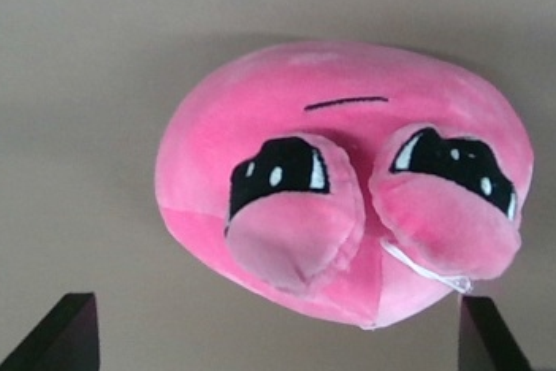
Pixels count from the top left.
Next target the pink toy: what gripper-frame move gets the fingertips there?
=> 20 mm right, then 28 mm up, then 51 mm forward
